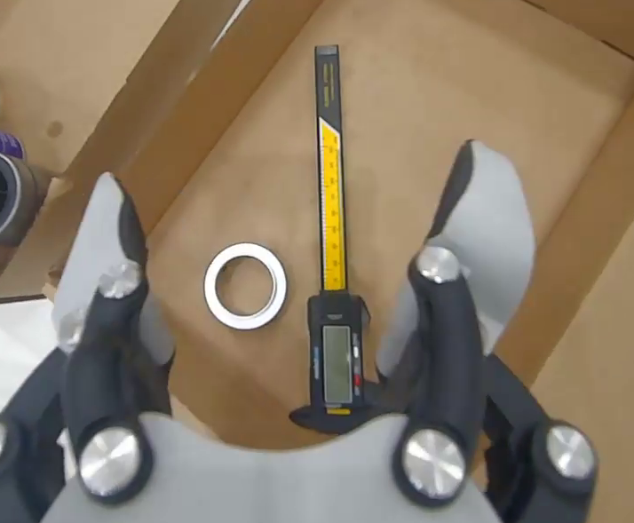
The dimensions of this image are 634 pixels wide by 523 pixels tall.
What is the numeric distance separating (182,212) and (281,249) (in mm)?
70

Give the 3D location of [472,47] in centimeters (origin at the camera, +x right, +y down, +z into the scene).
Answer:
(10.3, -13.7, 26.3)

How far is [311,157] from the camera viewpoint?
0.269 m

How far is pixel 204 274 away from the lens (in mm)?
271

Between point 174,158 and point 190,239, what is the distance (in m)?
0.056

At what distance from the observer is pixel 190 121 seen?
0.233 m

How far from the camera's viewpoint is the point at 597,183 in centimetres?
24.1

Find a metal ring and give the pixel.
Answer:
[246, 286]

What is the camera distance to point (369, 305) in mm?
266

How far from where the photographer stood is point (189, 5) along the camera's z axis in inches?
8.70

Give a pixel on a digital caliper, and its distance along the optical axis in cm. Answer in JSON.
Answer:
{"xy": [331, 223], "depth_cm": 26.1}

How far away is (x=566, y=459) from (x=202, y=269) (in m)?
0.224

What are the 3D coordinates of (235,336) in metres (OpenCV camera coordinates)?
(-0.050, 0.046, 0.271)

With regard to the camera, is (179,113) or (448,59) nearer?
(179,113)

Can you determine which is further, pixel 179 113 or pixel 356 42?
pixel 356 42

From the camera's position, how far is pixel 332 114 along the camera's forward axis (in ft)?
0.862

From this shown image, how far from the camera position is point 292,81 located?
27.1cm

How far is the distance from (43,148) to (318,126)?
7.88 inches

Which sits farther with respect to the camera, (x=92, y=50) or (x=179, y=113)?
(x=92, y=50)
